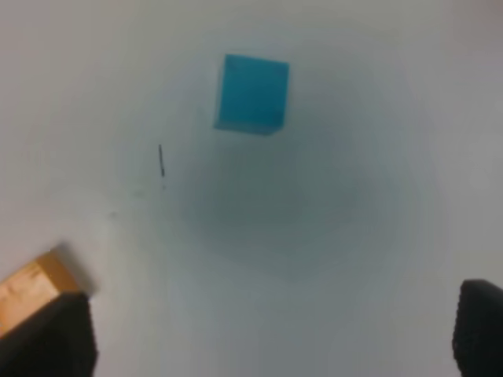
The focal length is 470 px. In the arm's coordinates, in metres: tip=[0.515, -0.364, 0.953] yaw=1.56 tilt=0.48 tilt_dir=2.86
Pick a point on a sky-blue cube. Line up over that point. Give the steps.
Sky-blue cube: pixel (251, 93)
Going straight down, the gripper lands at: (215, 257)
Gap right in the image ~ 0.020 m
Gap up in the image ~ 0.101 m
Image right, in the arm's axes = (cos(yaw), sin(yaw)) = (cos(1.56), sin(1.56)) = (0.011, 1.000)
Image up, in the arm's axes = (-sin(yaw), cos(yaw)) = (-1.000, 0.011)
Move = gap right * image right + gap up * image up = 0.020 * (0.011, 1.000) + 0.101 * (-1.000, 0.011) = (-0.101, 0.021) m
Goal = tip + move = (0.515, -0.364) + (-0.101, 0.021) = (0.414, -0.343) m
Distance to move = sqrt((-0.101)**2 + 0.021**2) = 0.103 m
Already lined up (within 0.02 m)? 0.103 >= 0.02, so no
